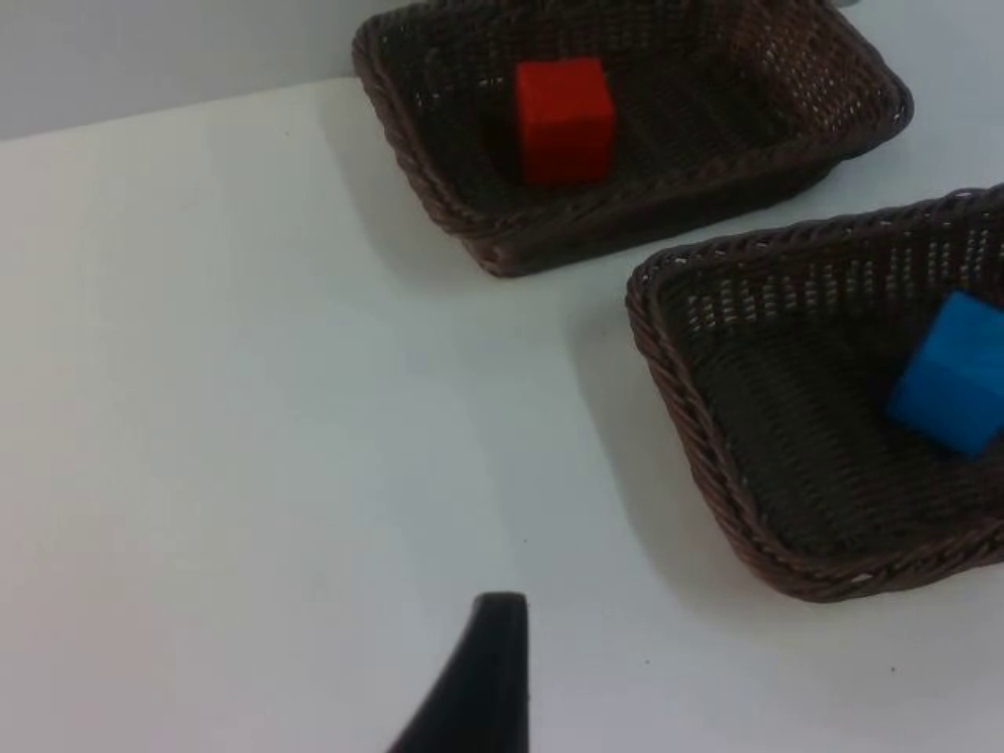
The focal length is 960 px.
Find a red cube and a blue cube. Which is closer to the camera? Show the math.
Red cube: pixel (563, 118), depth ≈ 53.1 cm
Blue cube: pixel (953, 375), depth ≈ 45.4 cm
Compare the depths: 45.4 < 53.1
Answer: blue cube
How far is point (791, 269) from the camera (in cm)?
50.4
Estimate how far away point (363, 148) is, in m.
0.613
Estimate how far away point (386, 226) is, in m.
0.577
